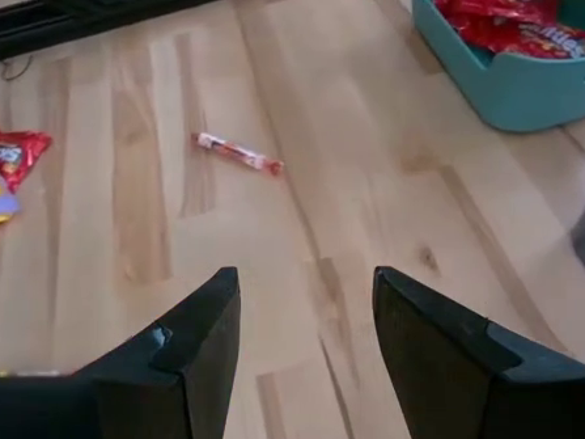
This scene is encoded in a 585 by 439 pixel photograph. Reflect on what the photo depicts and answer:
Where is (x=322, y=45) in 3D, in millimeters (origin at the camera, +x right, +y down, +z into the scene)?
(29, -169, 414)

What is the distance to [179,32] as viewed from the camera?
45.2 cm

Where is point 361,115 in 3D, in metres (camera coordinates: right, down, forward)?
(0.058, -0.086, 0.359)

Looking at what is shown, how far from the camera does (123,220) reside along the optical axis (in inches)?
12.93

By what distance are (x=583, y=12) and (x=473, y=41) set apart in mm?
93

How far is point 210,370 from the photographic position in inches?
2.78

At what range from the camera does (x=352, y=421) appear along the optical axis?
0.239 metres

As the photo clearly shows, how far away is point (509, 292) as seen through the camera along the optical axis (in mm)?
268

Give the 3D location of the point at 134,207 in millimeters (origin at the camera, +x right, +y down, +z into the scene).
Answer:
(-126, -9, 334)

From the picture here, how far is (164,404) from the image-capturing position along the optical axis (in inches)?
1.93

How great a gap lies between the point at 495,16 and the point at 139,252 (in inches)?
13.75

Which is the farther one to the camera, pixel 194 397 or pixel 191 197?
pixel 191 197

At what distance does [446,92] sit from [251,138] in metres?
0.168

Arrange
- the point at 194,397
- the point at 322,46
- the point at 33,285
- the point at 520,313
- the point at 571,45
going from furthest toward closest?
the point at 322,46, the point at 571,45, the point at 33,285, the point at 520,313, the point at 194,397

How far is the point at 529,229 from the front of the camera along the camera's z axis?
28.9cm

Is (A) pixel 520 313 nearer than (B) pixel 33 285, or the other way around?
(A) pixel 520 313

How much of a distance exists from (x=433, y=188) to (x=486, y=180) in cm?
3.8

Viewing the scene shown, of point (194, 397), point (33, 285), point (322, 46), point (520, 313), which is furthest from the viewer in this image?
point (322, 46)

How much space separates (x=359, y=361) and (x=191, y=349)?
20.9 centimetres

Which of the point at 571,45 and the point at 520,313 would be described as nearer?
the point at 520,313

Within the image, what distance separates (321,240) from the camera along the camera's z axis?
0.988ft

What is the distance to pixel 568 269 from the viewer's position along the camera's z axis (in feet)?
0.892

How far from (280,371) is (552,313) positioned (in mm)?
166
